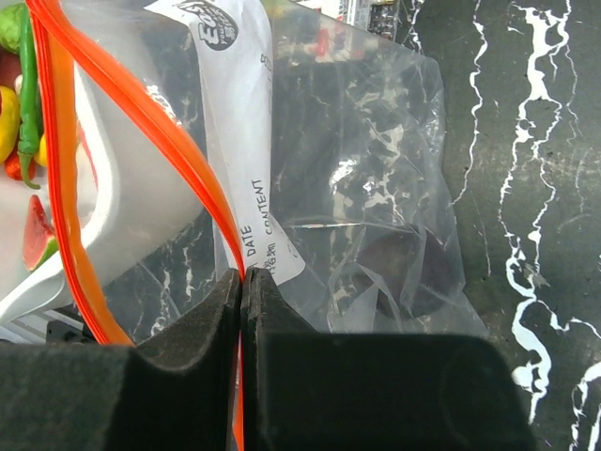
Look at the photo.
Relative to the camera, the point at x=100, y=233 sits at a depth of 27.6 cm.
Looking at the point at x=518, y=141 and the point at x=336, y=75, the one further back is the point at x=336, y=75.
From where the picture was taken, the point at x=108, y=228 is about 28.1 cm away.
